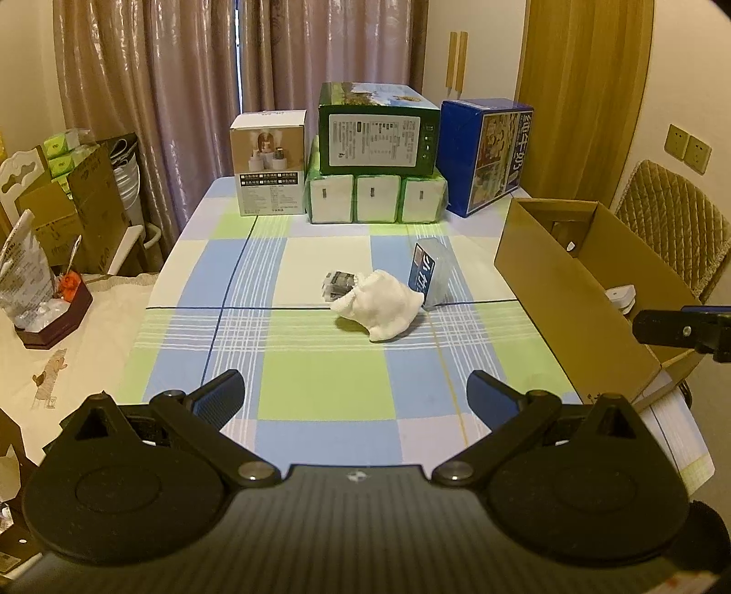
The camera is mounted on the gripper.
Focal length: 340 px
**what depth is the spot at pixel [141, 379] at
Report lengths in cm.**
36.0

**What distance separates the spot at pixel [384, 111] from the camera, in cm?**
50.2

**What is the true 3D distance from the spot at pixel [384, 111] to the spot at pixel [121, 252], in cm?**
116.3

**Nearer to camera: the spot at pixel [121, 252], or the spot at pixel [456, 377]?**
spot at pixel [456, 377]

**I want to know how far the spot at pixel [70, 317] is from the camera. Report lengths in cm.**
72.4

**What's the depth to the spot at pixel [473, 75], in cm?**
88.7

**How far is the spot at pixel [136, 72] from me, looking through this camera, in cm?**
106.9

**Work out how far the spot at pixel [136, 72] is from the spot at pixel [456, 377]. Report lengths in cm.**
170.1

